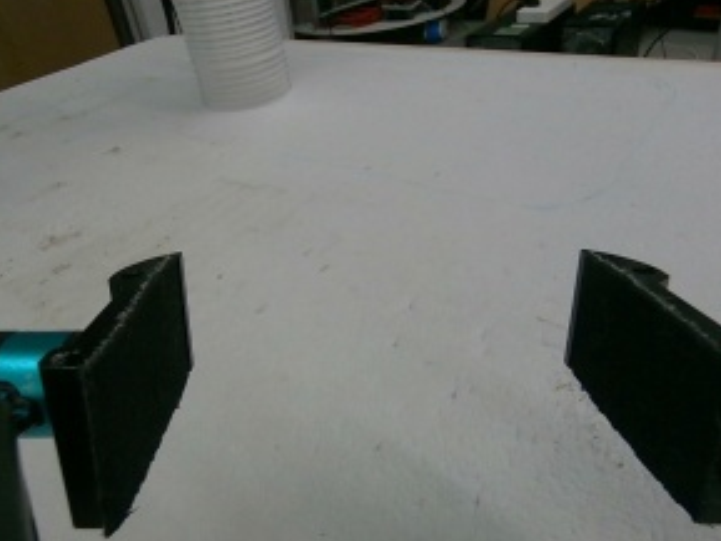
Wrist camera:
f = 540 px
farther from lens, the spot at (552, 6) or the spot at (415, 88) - The spot at (552, 6).
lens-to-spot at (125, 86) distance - 48.9 centimetres.
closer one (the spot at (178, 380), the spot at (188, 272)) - The spot at (178, 380).
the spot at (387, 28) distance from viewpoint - 252.8 centimetres.
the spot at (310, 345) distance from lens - 18.6 centimetres.
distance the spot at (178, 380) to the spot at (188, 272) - 14.1 centimetres.
